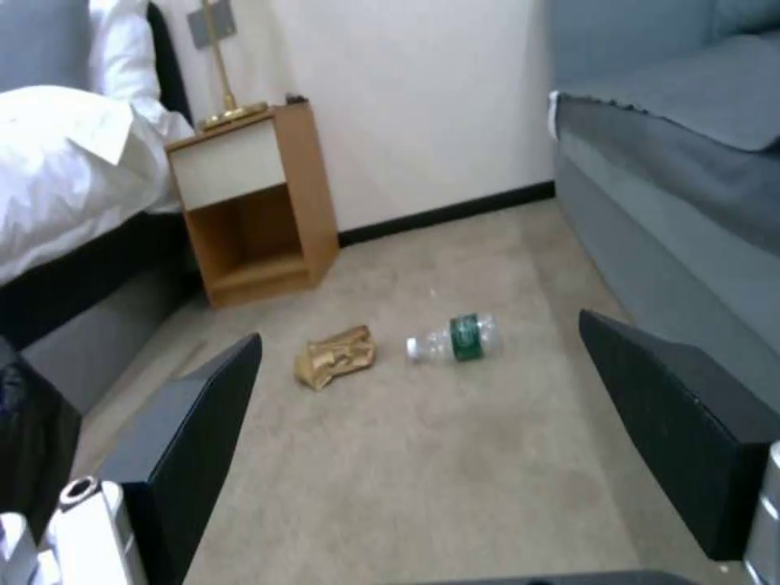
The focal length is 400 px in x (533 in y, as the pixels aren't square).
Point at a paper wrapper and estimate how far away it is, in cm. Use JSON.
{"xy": [348, 352], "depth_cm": 85.8}
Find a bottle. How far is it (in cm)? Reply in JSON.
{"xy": [470, 338], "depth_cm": 76.0}
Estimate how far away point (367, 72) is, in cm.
141.2
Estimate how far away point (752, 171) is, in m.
0.318
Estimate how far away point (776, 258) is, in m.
0.304
